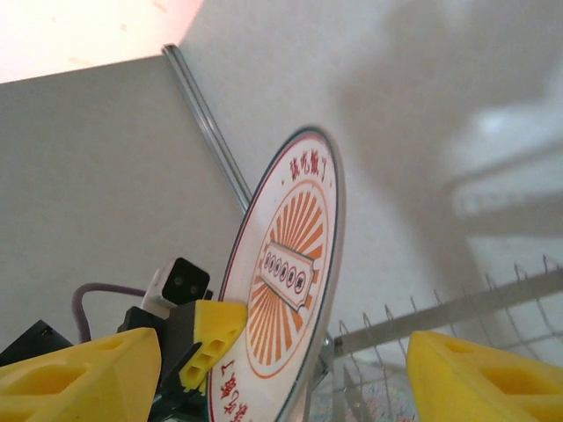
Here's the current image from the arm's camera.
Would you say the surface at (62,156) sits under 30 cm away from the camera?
no
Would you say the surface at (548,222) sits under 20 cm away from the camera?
no
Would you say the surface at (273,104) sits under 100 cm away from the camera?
yes
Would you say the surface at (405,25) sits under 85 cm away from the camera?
yes
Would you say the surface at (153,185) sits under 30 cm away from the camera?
no
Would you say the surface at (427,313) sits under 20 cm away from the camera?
no
